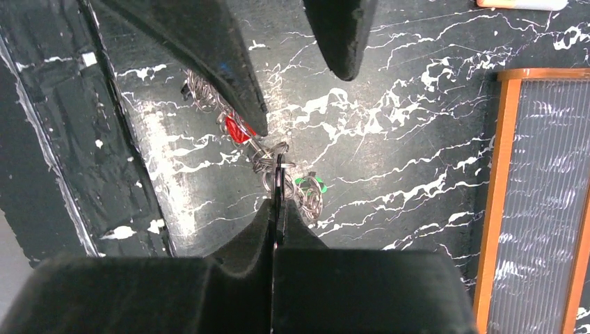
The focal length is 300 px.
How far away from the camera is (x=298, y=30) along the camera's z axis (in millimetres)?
298

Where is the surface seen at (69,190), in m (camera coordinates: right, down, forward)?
(-0.211, 0.019, 0.280)

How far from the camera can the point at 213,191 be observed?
0.31 m

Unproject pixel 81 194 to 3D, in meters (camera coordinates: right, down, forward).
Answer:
(-0.204, 0.023, 0.284)

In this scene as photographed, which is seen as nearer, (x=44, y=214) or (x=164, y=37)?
(x=164, y=37)

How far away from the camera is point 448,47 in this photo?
0.34 meters

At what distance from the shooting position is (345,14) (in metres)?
0.10

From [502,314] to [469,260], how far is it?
0.393ft

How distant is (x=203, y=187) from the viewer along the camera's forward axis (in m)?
0.31

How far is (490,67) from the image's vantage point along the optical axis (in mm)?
358

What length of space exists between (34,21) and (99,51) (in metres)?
0.05

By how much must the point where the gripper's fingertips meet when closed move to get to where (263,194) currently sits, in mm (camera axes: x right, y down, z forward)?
(-27, 9, 175)

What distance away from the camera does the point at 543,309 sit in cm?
46.3

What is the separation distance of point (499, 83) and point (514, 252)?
0.785 ft

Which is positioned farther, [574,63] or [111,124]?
[574,63]

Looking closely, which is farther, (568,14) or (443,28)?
(568,14)

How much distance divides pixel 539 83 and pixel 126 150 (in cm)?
48.2

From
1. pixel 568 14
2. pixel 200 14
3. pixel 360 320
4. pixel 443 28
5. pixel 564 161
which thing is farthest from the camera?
pixel 564 161

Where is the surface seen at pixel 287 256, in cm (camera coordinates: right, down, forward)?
(-0.1, 1.1, 3.7)

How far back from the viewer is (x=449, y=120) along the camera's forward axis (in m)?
0.36

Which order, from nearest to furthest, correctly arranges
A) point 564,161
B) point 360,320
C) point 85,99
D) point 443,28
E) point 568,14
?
point 360,320 < point 85,99 < point 443,28 < point 568,14 < point 564,161

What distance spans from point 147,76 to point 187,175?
0.322 feet

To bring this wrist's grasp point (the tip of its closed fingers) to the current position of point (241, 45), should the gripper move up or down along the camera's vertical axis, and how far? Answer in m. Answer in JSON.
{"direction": "up", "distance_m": 0.051}

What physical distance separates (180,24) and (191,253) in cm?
29.4

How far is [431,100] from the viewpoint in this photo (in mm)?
348

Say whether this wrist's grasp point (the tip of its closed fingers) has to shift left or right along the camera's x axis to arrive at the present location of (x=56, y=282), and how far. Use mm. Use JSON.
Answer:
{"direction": "left", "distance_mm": 18}

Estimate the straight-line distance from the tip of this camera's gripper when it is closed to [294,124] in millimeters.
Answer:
180
